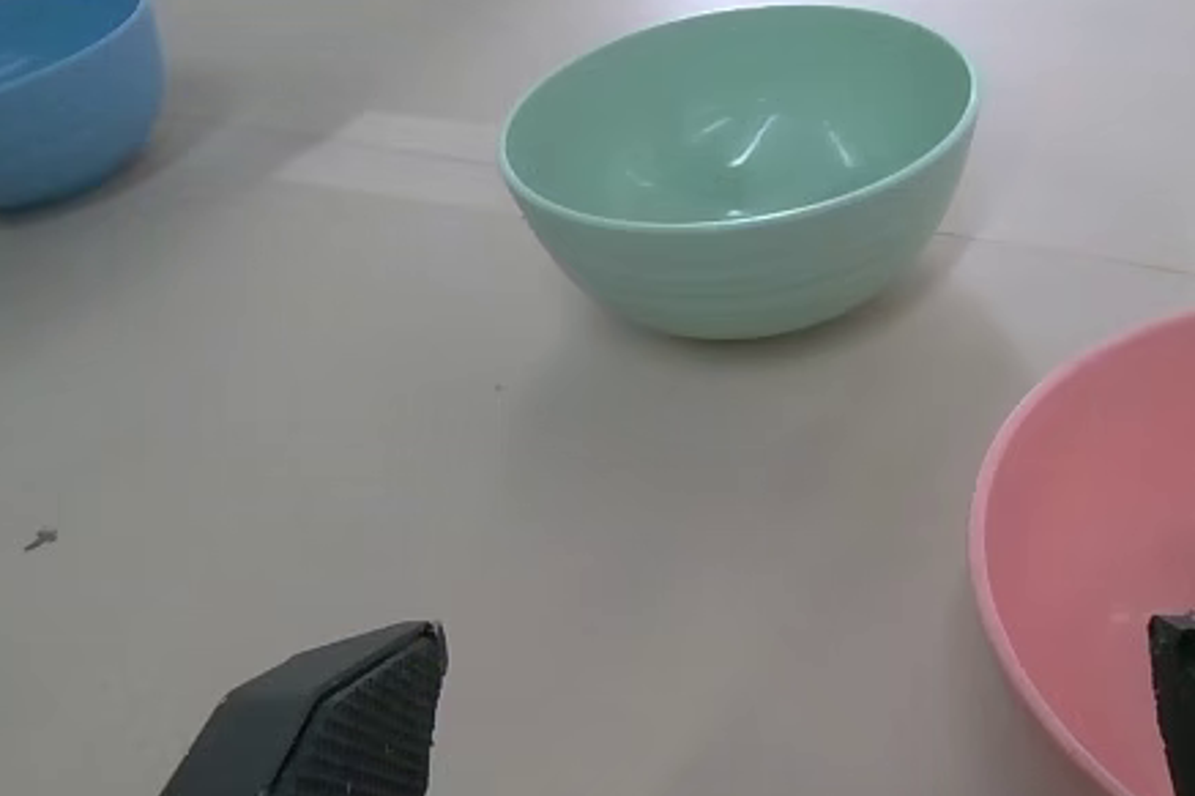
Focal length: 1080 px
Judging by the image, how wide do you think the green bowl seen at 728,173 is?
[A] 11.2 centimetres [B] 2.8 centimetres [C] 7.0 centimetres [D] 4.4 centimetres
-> [A]
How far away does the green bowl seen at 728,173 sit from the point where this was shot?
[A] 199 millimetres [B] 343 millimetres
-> [B]
